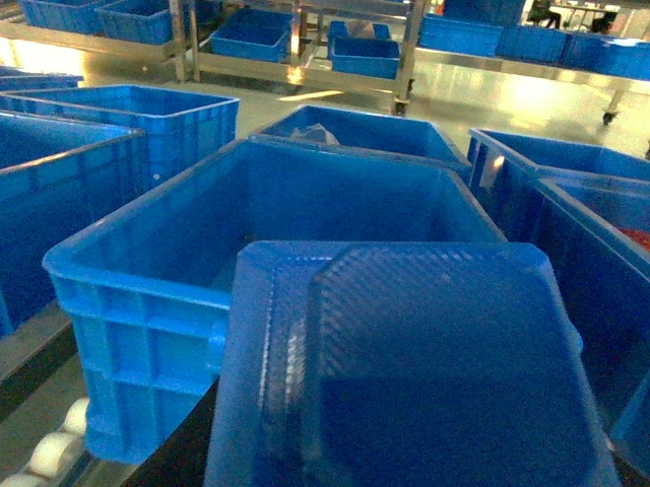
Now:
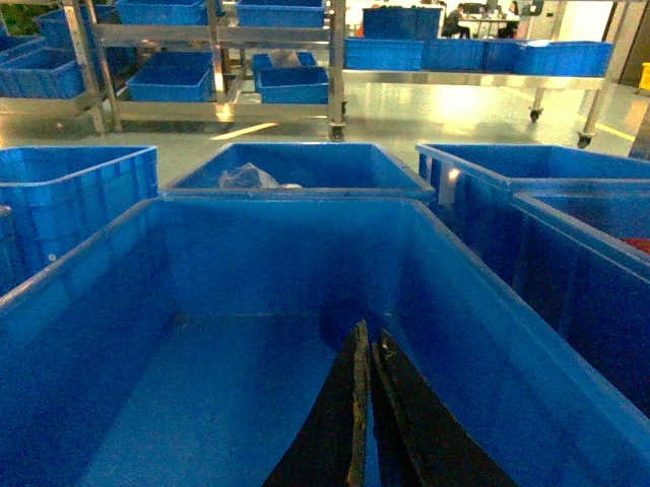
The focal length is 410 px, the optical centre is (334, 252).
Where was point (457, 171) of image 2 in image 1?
[502, 159]
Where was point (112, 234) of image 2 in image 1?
[219, 158]
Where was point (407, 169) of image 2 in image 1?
[454, 147]
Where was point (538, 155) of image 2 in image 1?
[585, 154]
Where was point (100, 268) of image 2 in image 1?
[210, 180]
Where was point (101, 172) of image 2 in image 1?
[198, 114]
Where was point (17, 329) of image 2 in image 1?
[169, 203]
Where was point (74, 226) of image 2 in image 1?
[174, 155]
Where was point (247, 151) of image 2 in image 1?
[315, 114]
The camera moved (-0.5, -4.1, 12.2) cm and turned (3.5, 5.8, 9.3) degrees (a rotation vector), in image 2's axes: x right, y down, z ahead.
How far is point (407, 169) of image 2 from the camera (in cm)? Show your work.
Same point in image 1: (454, 147)
Lens distortion: small
Corrected for the turn = (454, 147) rotated by (-3.5, -5.8, -9.3) degrees = (393, 161)
Parallax in x = 393 - 407 = -14 px
Pixels from centre = 393 - 334 = 59 px
Depth = (focal length * move right - pixels from centre * move ahead) / parallax = (410 * (-0.5) - 59 * 12.2) / (-14) = (-205 - 719.8) / (-14) = -924.8 / (-14) = 66.1 cm
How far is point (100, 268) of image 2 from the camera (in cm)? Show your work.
Same point in image 1: (210, 180)
Lens distortion: small
Corrected for the turn = (210, 180) rotated by (-3.5, -5.8, -9.3) degrees = (156, 228)
Parallax in x = 156 - 100 = 56 px
Pixels from centre = 156 - 334 = -178 px
Depth = (focal length * move right - pixels from centre * move ahead) / parallax = (410 * (-0.5) - (-178) * 12.2) / 56 = (-205 - (-2171.6)) / 56 = 1966.6 / 56 = 35.1 cm
